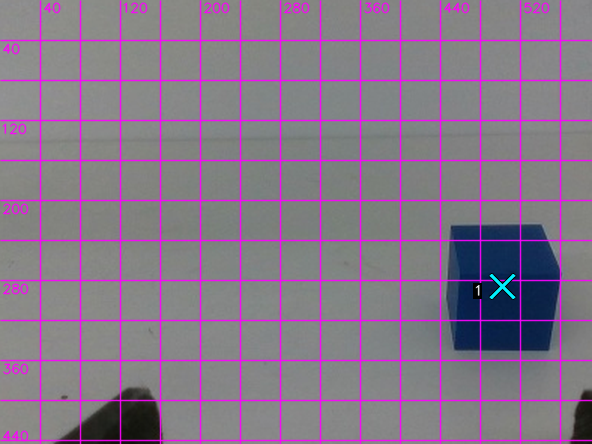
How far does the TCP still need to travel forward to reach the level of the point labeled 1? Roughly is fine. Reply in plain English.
The point labeled 1 is 22 cm ahead.

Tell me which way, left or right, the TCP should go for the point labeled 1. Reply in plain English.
I'm going with right.

